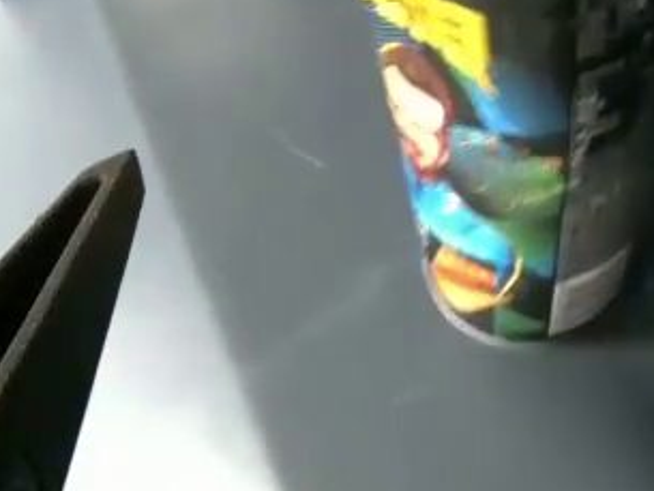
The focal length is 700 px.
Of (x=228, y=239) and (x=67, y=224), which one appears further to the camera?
(x=228, y=239)

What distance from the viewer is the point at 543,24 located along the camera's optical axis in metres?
0.122

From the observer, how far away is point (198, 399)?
0.857 feet

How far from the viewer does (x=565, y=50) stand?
0.127 metres

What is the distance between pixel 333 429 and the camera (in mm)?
242

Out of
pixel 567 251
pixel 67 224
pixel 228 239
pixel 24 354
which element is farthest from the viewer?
pixel 228 239

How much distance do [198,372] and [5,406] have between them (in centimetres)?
19.2

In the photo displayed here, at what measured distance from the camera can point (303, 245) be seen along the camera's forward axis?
0.286m

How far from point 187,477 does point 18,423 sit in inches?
6.95

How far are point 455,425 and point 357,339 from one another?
0.047 meters

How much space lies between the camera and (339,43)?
1.128ft

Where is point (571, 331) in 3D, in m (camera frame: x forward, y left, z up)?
(0.238, -0.084, -0.029)

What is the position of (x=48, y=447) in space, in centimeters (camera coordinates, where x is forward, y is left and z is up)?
(8.9, 3.4, -2.4)

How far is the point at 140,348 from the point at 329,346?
2.98 inches

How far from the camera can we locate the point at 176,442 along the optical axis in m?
0.255

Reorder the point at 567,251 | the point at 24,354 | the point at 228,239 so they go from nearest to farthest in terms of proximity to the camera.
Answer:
the point at 24,354, the point at 567,251, the point at 228,239

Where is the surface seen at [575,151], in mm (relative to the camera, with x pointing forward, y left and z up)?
(150, -55, 21)

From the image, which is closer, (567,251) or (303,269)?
(567,251)

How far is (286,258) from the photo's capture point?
28.5cm

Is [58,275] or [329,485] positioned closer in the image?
[58,275]

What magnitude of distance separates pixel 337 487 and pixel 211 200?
137mm

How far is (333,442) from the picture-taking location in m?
0.240

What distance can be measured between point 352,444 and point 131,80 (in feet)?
0.751
